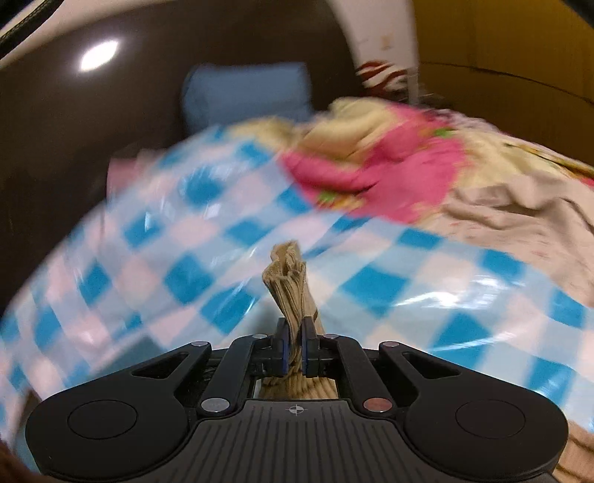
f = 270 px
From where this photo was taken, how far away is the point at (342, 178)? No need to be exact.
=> 50 cm.
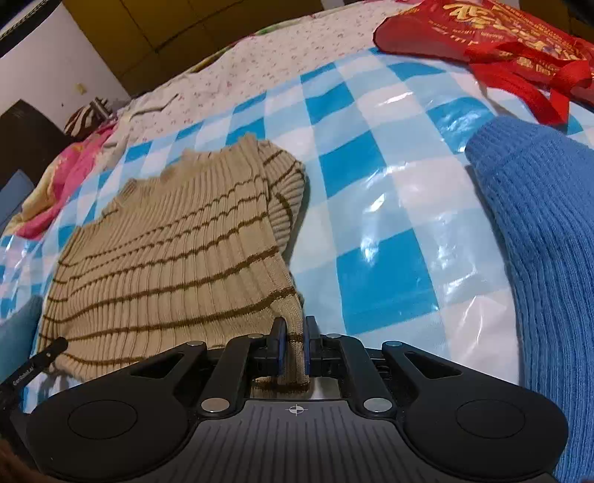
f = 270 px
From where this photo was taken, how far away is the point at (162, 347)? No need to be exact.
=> 15 cm.
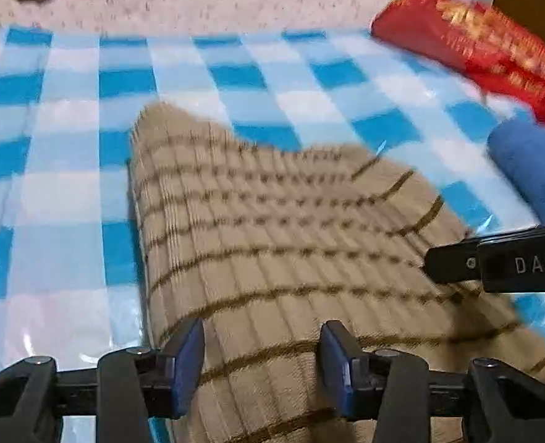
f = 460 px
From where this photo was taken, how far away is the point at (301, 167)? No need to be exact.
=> 30 cm.
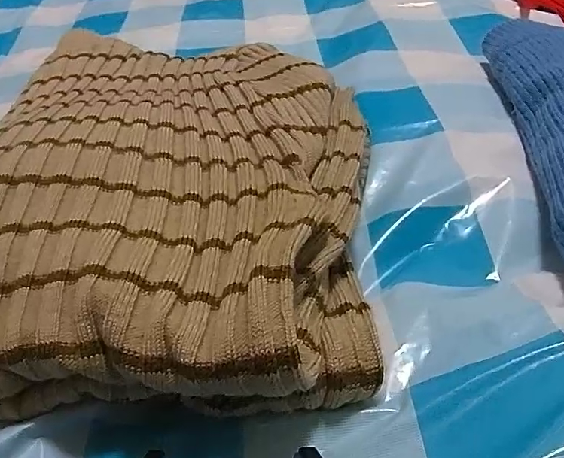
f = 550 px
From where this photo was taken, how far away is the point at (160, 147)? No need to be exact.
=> 24 cm.
